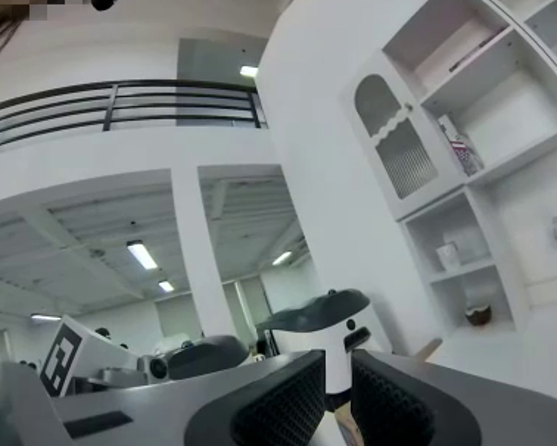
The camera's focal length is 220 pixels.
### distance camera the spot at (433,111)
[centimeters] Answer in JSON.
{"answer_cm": 62}

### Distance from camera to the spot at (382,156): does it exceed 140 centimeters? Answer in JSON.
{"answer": false}

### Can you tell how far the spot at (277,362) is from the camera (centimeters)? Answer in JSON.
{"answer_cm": 9}

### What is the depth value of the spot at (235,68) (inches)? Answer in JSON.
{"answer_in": 167}

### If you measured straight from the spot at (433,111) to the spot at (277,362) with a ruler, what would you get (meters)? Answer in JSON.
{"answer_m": 0.89}

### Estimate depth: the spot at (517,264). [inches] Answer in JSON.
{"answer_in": 19}

